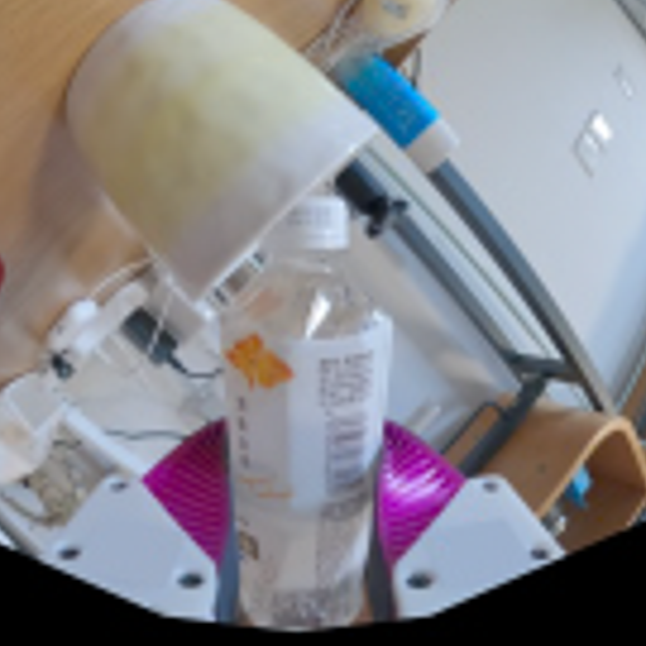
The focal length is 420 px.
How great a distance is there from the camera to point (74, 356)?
1.231 feet

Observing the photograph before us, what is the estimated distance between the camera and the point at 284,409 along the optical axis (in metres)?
0.105

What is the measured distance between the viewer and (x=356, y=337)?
10.1 cm

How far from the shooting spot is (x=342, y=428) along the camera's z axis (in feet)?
0.355

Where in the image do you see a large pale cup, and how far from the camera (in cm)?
(212, 112), 9.7 cm

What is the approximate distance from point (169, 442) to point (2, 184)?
1.668 feet

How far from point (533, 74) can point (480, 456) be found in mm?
765

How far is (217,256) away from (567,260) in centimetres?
81.5

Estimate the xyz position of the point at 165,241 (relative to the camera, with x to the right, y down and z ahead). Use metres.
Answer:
(-0.045, -0.022, 0.113)

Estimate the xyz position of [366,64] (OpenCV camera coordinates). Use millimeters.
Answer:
(39, -214, 302)

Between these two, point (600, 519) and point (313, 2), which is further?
point (600, 519)

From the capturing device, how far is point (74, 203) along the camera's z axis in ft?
0.581

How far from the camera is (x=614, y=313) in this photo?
0.778 meters

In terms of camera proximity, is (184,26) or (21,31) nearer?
(21,31)

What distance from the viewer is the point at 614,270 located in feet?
2.531

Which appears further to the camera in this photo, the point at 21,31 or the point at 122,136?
the point at 122,136

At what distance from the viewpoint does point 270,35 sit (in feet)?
0.361

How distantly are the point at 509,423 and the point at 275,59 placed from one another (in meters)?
0.573

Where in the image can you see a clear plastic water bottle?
(313, 413)
